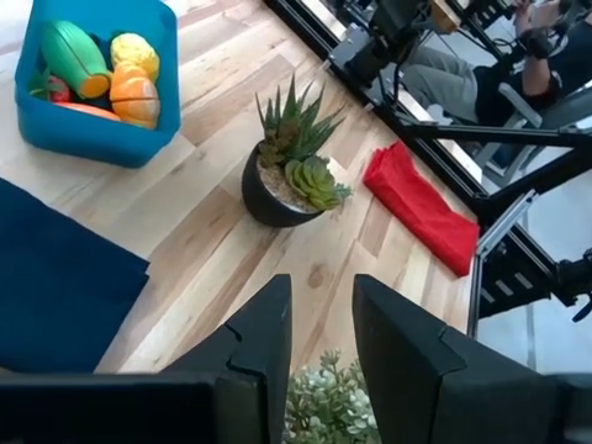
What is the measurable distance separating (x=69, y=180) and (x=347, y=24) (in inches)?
27.29

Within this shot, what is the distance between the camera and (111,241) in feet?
1.119

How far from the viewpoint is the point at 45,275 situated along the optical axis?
0.286 meters

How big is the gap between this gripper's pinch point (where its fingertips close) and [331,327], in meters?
0.345

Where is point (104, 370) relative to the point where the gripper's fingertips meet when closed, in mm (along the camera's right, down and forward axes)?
(-151, 90, 181)

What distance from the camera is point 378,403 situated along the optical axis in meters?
0.085

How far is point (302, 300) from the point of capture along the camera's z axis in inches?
17.13

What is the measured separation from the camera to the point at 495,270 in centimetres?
85.2

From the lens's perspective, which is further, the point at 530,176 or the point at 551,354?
the point at 551,354

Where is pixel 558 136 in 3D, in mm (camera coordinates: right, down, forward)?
(434, -142, 662)

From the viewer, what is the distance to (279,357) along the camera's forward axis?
0.232 ft

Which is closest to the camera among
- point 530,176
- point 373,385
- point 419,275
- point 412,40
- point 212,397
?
point 212,397

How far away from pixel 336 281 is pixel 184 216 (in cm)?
19.5

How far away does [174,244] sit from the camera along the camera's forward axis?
1.228ft

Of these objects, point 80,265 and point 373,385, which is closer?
point 373,385

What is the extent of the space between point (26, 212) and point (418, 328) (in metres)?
0.326

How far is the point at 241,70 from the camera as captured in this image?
22.41 inches

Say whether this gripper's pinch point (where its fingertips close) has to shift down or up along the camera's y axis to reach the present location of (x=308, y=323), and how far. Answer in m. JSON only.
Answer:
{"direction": "down", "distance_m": 0.088}

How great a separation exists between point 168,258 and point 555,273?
2.734 ft

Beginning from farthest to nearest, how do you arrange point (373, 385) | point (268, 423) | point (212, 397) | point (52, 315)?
point (52, 315) → point (373, 385) → point (268, 423) → point (212, 397)

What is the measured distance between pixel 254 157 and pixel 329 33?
458 millimetres

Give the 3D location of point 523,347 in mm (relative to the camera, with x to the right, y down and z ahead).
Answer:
(1462, 805, 2554)

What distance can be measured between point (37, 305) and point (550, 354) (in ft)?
10.616

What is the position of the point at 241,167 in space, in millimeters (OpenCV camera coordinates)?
(-66, -65, 476)

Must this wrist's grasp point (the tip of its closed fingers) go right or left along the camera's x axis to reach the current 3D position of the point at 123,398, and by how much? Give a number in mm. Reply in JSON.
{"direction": "left", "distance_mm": 24}

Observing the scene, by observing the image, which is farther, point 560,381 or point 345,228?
point 345,228

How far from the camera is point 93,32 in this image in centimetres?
43.1
